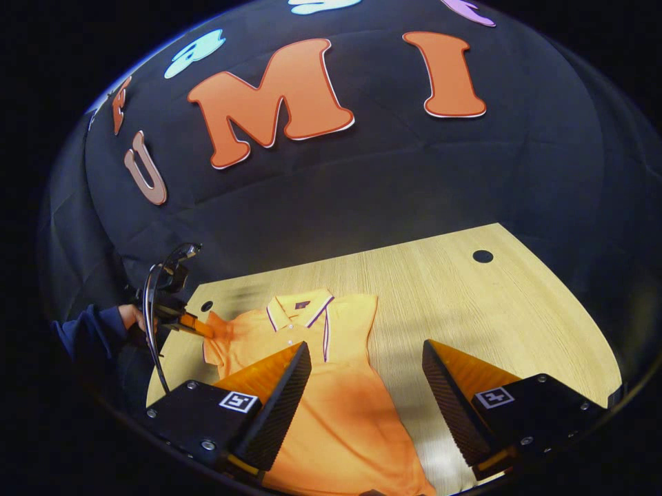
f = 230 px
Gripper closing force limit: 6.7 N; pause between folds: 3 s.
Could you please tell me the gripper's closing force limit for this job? 6.7 N
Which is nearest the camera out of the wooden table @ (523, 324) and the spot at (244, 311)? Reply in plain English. It's the wooden table @ (523, 324).
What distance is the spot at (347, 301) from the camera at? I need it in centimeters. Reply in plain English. About 46.2 cm from the camera.
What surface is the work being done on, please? A light wooden tabletop
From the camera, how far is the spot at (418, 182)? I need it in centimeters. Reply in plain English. That's 46.3 cm.
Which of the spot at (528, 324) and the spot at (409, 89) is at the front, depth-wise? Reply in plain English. The spot at (528, 324), by the look of it.
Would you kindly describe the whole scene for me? An orange polo shirt is spread out on a light wooden table, with the dark fingers of a gripper in the foreground. On the left, a hand in a blue sleeve is by another dark device at the shirt's sleeve. Behind the table is a black backdrop with colourful letters on it, including a large orange M and I.
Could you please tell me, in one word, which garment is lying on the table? Shirt
